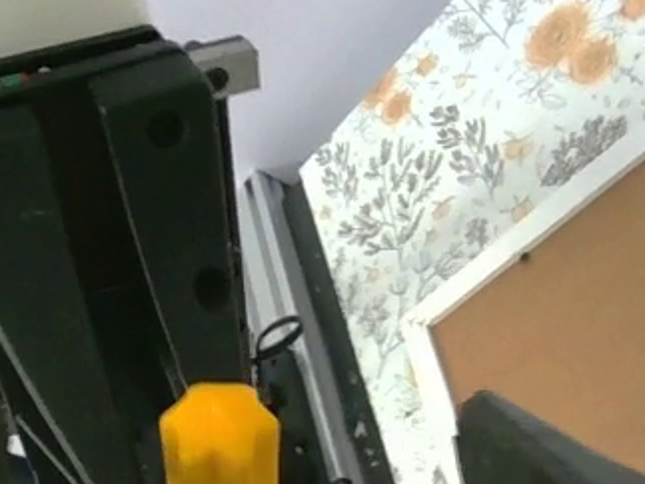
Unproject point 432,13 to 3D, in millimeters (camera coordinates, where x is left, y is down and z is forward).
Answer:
(-83, -177, 698)

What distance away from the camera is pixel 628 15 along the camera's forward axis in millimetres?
534

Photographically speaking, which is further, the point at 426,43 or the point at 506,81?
the point at 426,43

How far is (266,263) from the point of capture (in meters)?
0.736

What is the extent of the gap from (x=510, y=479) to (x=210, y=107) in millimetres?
86

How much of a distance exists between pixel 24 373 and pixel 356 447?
43.5 centimetres

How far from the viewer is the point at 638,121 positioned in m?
0.497

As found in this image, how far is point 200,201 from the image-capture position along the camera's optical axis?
16.4 cm

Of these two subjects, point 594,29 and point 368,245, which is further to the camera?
point 368,245

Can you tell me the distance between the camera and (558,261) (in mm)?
475

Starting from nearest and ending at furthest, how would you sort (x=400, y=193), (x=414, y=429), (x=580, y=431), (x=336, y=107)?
1. (x=580, y=431)
2. (x=414, y=429)
3. (x=400, y=193)
4. (x=336, y=107)

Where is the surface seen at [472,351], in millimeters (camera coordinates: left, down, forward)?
(-83, 62, 496)

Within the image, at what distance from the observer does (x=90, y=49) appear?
165mm

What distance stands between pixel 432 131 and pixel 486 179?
79mm

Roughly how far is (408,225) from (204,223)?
45.7 cm

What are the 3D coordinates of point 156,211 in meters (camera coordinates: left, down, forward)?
(0.031, -0.006, 0.161)

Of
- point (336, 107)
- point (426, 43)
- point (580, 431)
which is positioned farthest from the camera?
point (336, 107)

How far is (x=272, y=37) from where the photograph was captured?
0.721m

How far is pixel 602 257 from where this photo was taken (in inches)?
17.85

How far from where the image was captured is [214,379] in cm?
16.7

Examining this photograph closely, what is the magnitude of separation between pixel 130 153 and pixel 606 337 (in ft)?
1.088

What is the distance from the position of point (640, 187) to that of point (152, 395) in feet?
1.145

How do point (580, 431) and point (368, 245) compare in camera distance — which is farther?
point (368, 245)
